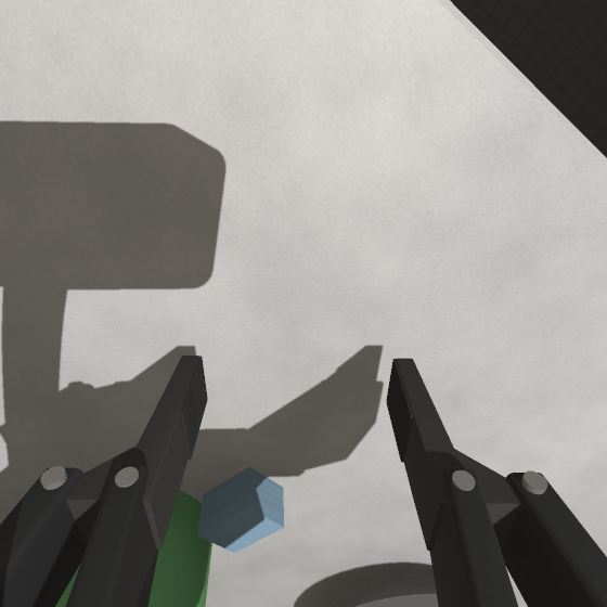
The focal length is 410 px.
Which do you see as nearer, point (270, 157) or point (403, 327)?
point (270, 157)

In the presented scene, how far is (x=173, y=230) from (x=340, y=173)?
0.048m

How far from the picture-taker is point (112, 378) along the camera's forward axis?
5.60 inches

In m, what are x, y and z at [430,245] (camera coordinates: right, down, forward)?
(0.038, -0.017, 0.121)

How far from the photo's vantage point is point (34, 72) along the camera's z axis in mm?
91

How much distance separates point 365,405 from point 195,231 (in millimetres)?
92

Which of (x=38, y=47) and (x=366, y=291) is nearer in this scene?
(x=38, y=47)

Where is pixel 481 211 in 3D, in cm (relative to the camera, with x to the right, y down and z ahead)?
(5.1, -2.6, 11.6)

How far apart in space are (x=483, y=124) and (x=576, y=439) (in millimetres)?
148

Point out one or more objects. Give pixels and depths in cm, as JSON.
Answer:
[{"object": "block", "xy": [242, 511], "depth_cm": 16.1}]

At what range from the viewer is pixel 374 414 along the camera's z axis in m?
0.161

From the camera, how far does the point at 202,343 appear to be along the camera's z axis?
136mm

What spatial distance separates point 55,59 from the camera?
0.295ft

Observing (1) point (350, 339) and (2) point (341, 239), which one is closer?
(2) point (341, 239)

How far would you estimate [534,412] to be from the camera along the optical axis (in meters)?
0.167

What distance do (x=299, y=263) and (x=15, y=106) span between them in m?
0.078

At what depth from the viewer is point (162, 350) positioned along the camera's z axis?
5.38 inches

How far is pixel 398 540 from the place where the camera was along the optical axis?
0.218m
